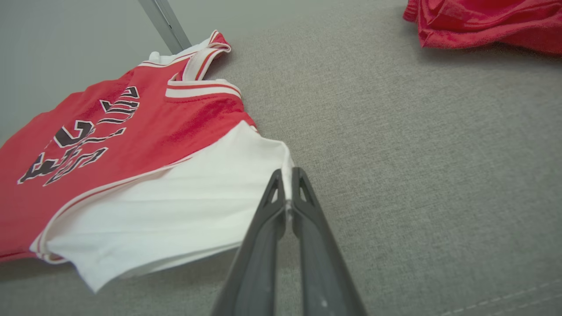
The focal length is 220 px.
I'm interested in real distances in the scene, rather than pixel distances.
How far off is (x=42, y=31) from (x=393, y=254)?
1.017 m

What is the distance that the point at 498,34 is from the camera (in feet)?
0.522

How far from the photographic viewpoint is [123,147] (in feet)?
0.668

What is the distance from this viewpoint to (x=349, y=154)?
0.157 m

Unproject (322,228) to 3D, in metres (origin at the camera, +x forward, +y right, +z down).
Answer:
(0.068, 0.013, 0.023)

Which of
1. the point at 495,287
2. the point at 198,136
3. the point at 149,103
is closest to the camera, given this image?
the point at 495,287

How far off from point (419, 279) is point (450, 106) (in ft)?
0.418

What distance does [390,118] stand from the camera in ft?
0.550

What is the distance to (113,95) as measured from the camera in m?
0.294

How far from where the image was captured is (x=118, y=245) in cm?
11.8

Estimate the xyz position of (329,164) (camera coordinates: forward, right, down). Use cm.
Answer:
(15.6, 3.6, 0.6)

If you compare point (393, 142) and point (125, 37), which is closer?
point (393, 142)

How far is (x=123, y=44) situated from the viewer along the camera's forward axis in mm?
671

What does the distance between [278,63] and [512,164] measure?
22.5cm

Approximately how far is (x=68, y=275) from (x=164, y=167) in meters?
0.117

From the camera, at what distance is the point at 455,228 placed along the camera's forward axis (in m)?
0.114

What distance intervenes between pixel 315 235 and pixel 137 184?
135 mm

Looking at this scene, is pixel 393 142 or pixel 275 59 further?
pixel 275 59

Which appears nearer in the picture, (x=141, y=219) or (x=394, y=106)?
(x=141, y=219)

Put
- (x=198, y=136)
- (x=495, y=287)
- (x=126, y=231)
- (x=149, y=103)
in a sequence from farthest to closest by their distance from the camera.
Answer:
(x=149, y=103) → (x=198, y=136) → (x=126, y=231) → (x=495, y=287)

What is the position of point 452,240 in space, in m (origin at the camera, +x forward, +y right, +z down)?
(0.112, 0.092, 0.045)

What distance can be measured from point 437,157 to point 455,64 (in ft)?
0.352

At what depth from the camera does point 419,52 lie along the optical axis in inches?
8.14
